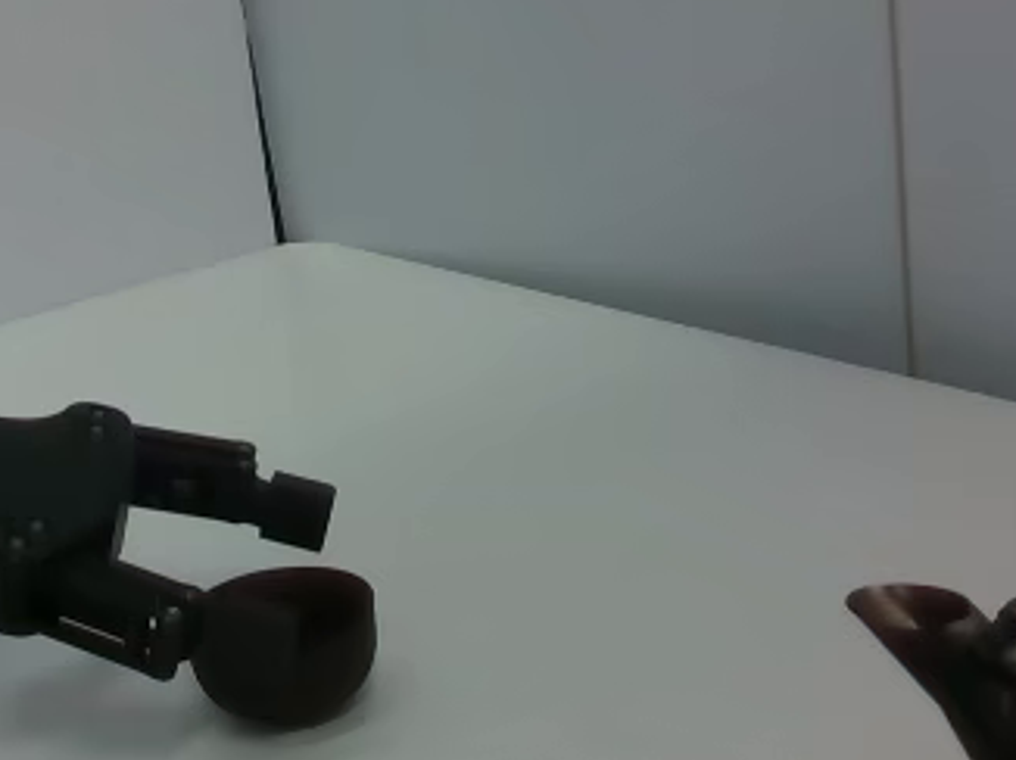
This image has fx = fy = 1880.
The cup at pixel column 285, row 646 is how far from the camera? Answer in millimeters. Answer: 474 mm.
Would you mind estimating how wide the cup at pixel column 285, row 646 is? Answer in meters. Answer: 0.048 m.
